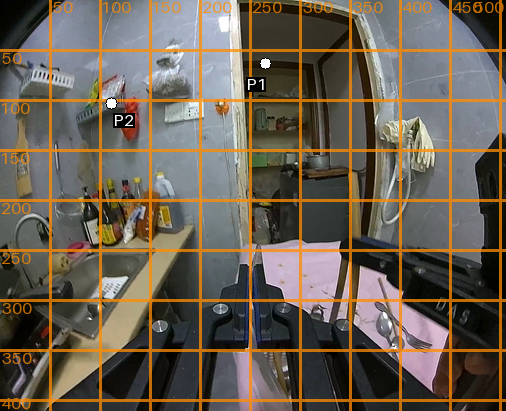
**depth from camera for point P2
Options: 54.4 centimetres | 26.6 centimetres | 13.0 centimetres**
54.4 centimetres

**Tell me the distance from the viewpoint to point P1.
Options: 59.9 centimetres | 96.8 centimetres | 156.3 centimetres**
156.3 centimetres

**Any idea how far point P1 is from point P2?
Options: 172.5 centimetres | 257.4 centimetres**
172.5 centimetres

